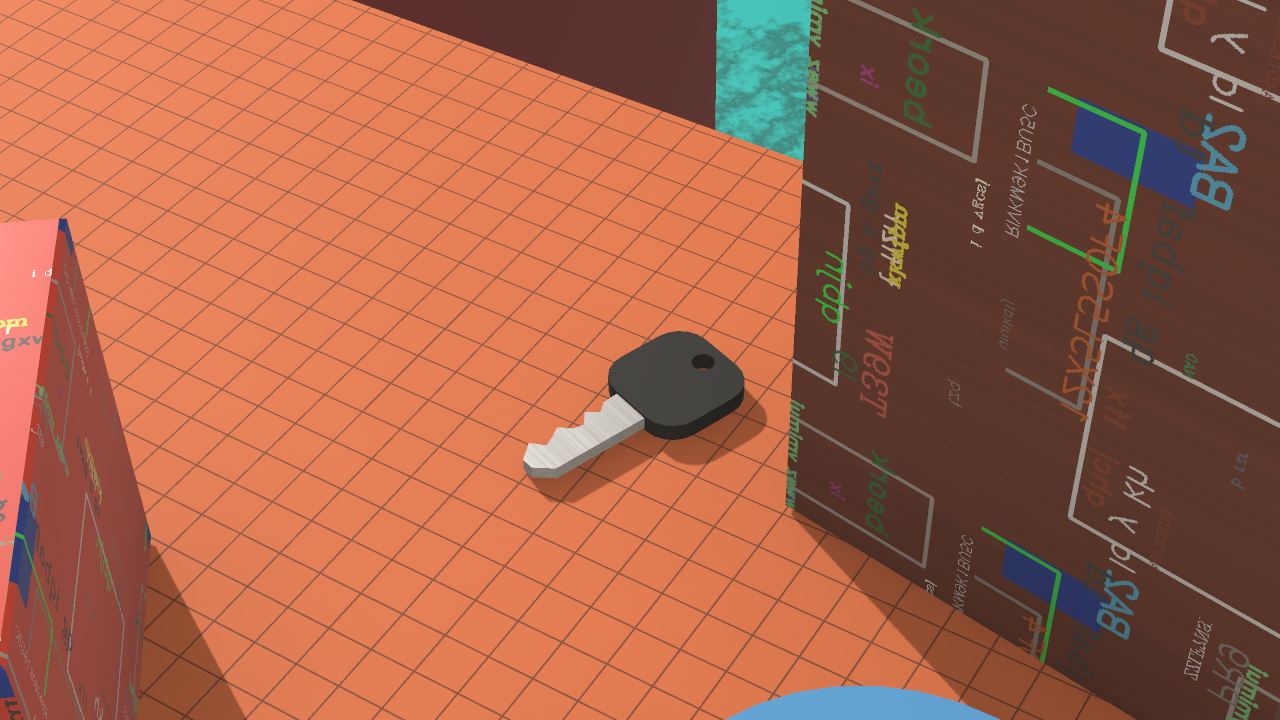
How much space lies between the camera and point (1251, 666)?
0.907 ft

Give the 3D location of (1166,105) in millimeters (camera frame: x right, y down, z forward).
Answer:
(60, -29, 235)

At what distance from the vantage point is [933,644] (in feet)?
1.02

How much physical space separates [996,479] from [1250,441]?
0.148 ft

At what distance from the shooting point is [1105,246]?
253mm

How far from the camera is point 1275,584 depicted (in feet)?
0.87

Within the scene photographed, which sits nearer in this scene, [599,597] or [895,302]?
[895,302]

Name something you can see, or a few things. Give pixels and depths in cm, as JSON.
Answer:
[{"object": "key", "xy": [648, 401], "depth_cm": 34.5}]

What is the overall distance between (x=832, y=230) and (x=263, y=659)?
10.7 cm

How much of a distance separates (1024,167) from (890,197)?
0.080ft

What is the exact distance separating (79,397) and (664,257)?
0.13 meters

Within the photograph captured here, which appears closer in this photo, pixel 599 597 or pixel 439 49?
pixel 599 597

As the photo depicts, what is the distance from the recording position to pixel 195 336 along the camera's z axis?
36.3 cm

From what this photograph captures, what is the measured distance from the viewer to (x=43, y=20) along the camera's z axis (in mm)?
435

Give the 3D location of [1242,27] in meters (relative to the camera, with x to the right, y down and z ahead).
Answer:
(0.065, -0.036, 0.222)

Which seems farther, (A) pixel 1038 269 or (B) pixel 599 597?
(B) pixel 599 597

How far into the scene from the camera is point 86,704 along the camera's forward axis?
0.877 feet

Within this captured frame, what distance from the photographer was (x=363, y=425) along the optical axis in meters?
0.35
